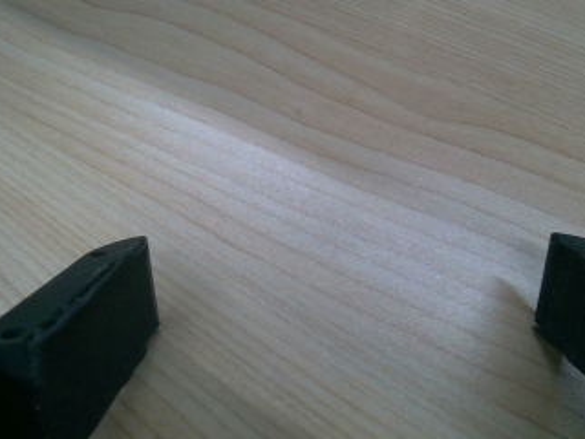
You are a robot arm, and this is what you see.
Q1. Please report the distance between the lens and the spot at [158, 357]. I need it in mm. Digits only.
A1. 94

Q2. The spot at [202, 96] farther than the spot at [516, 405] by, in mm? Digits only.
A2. 45

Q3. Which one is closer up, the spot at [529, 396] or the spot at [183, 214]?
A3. spot at [529, 396]

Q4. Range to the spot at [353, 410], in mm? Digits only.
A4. 87

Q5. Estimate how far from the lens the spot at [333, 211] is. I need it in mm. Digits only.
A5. 110

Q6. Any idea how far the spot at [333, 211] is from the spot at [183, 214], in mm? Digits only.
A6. 42

